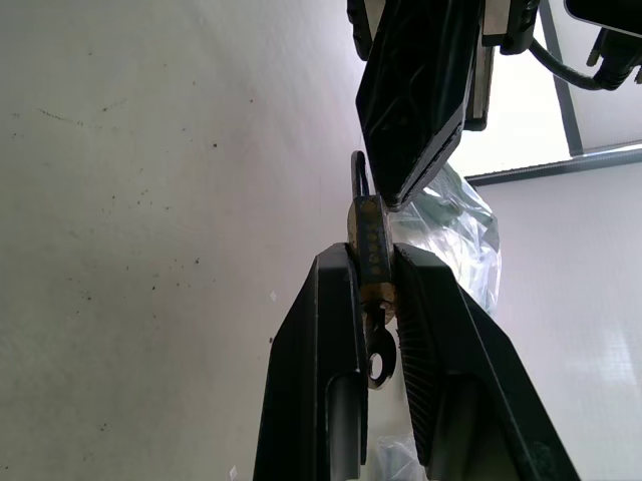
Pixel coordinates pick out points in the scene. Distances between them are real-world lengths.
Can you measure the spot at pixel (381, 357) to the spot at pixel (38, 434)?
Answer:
106 millimeters
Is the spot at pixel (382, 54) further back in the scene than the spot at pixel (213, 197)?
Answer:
no
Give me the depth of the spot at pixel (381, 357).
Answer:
83 millimeters
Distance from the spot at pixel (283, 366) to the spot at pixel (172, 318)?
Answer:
121 millimeters
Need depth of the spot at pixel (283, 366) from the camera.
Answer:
63 millimeters
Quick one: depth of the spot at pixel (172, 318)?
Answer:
169 millimeters
